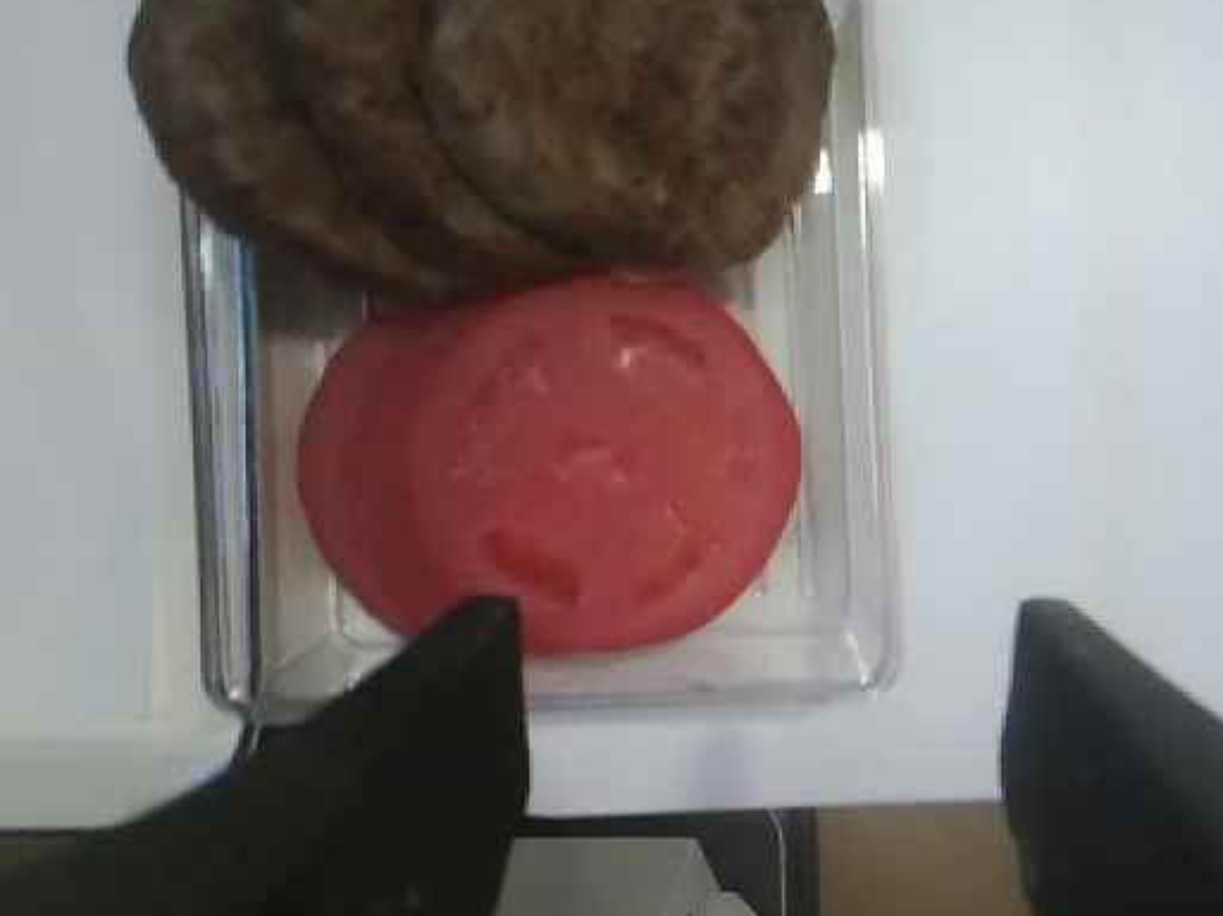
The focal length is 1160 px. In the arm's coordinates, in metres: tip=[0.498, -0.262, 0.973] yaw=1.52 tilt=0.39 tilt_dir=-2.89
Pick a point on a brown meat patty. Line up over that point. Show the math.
Brown meat patty: at (351, 10)
Where the gripper would land: (838, 550)
Offset right in the image ≈ -0.081 m
Offset up in the image ≈ 0.100 m
Image right, in the arm's axes = (cos(yaw), sin(yaw)) = (cos(1.52), sin(1.52)) = (0.051, 0.999)
Image up, in the arm's axes = (-sin(yaw), cos(yaw)) = (-0.999, 0.051)
Move = offset right × image right + offset up × image up = -0.081 × (0.051, 0.999) + 0.100 × (-0.999, 0.051) = (-0.104, -0.076) m
New position = tip + move = (0.498, -0.262) + (-0.104, -0.076) = (0.394, -0.338) m
Distance to move = √((-0.104)² + (-0.076)²) = 0.129 m
Lined up before moving (within 0.02 m)? 0.129 ≥ 0.02, so no
